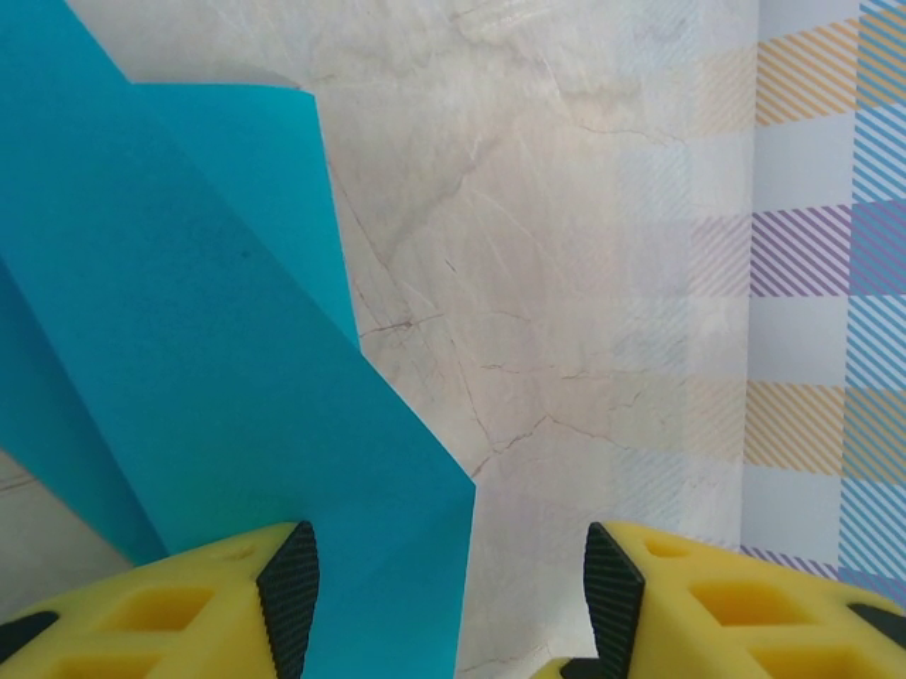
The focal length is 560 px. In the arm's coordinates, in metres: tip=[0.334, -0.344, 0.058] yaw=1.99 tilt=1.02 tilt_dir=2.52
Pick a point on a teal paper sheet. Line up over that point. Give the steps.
Teal paper sheet: pixel (241, 413)
Going straight down, the gripper lands at: (387, 535)
Gap right in the picture ≈ -0.023 m
Gap up in the picture ≈ 0.024 m
Picture right, in the arm's axes = (cos(yaw), sin(yaw)) = (cos(1.99), sin(1.99)) = (-0.407, 0.913)
Picture up, in the arm's axes = (-sin(yaw), cos(yaw)) = (-0.913, -0.407)
Move = gap right × picture right + gap up × picture up = -0.023 × (-0.407, 0.913) + 0.024 × (-0.913, -0.407) = (-0.013, -0.031) m
Goal = tip + move = (0.334, -0.344) + (-0.013, -0.031) = (0.321, -0.375) m
Length of the move = √((-0.013)² + (-0.031)²) = 0.034 m
Lined up before the move (within 0.02 m)? 0.034 ≥ 0.02, so no
